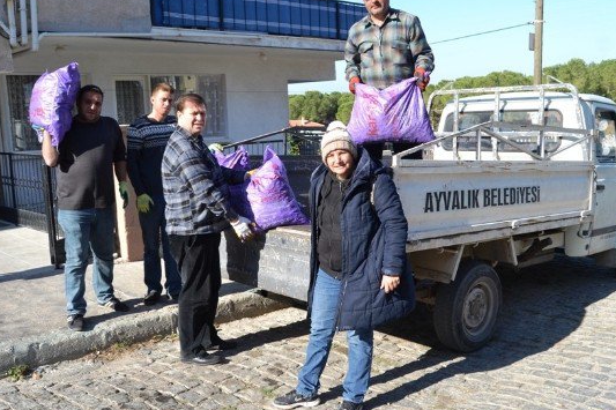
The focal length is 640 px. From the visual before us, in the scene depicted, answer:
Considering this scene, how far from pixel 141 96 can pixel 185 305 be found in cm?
831

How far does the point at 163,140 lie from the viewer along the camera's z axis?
531cm

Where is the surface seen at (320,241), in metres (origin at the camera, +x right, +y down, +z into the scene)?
(0.08, 0.22, 3.78)

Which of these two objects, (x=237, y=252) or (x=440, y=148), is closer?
(x=237, y=252)

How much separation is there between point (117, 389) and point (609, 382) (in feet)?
10.7

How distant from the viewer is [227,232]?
185 inches

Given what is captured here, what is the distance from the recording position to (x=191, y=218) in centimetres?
434

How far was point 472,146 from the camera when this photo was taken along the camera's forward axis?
6844mm

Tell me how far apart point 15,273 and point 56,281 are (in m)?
0.61

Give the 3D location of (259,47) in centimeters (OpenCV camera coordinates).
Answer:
(-92, -299, 1208)

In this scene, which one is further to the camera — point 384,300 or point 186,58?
point 186,58

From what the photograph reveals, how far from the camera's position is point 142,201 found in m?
5.26

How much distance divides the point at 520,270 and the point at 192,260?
4.57 metres

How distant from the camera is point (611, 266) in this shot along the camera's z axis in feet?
23.0

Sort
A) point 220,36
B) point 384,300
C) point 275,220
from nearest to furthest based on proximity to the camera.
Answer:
point 384,300 < point 275,220 < point 220,36

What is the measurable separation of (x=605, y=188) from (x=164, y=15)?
7.48 m

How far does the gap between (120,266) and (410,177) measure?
12.8 feet

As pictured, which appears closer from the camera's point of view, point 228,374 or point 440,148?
point 228,374

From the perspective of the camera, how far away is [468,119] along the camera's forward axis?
24.4 feet

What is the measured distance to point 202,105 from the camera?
4.35 metres

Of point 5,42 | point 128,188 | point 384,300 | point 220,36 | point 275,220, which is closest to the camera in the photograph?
point 384,300

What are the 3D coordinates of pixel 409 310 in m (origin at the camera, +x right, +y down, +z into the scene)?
(0.59, 0.61, 3.68)

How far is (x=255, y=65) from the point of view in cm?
1364
